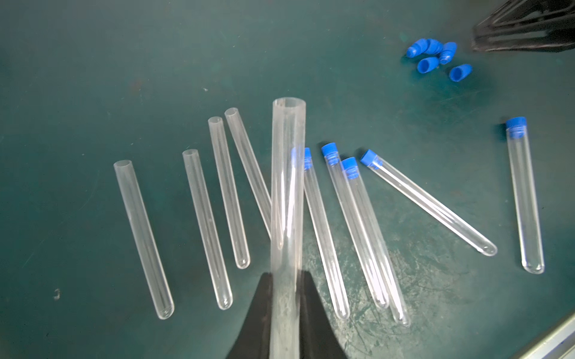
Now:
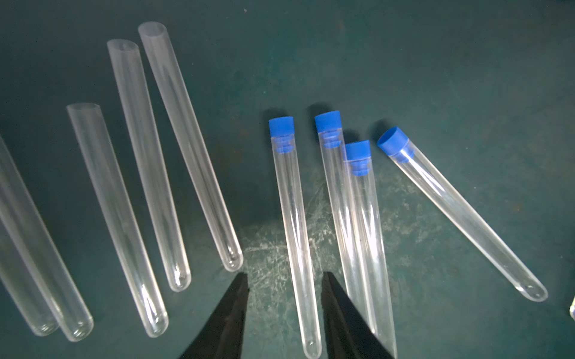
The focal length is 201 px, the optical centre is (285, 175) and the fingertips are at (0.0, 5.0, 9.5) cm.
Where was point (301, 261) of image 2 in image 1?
[325, 242]
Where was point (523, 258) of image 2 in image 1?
[474, 227]
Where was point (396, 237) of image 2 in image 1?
[385, 219]
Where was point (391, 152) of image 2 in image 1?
[368, 163]
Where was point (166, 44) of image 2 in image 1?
[238, 118]
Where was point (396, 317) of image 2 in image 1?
[399, 283]
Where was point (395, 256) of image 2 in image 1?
[388, 233]
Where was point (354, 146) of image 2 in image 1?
[346, 161]
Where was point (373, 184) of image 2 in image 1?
[362, 184]
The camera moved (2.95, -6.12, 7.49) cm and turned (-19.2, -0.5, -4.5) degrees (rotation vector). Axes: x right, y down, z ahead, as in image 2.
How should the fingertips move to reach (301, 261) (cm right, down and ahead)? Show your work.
Same point in image 1: (325, 242)
Lens distortion: small
Without the rotation = (325, 242) rotated by (19.2, 0.5, 4.5) degrees = (322, 175)
Disparity in y = 175 - 261 = -86 px
Pixels from centre = 175 - 175 = 0 px
Depth = (focal length * move down - pixels from centre * move ahead) / disparity = (201 * (-6.12) - 0 * 7.49) / (-86) = (-1230.12 - 0) / (-86) = -1230.12 / (-86) = 14.3 cm
Right of the camera: about 1.1 cm
Down from the camera: about 5.7 cm
Offset = (right, down, depth) - fingertips = (1.1, 5.7, 14.3) - (0.0, 5.0, 9.5) = (1.1, 0.7, 4.8) cm
If I closed now, would that point be between the fingertips? no
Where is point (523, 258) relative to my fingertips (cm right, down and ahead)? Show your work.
Same point in image 1: (474, 227)
Lens distortion: small
Without the rotation = (474, 227) rotated by (19.2, 0.5, 4.5) degrees = (468, 173)
Disparity in y = 173 - 258 = -85 px
Pixels from centre = 173 - 175 = -2 px
Depth = (focal length * move down - pixels from centre * move ahead) / disparity = (201 * (-6.12) - (-2) * 7.49) / (-85) = (-1230.12 - (-14.98)) / (-85) = -1215.14 / (-85) = 14.3 cm
Right of the camera: about 17.0 cm
Down from the camera: about 5.7 cm
Offset = (right, down, depth) - fingertips = (17.0, 5.7, 14.3) - (0.0, 5.0, 9.5) = (17.0, 0.7, 4.8) cm
If I closed now, would that point be between the fingertips? no
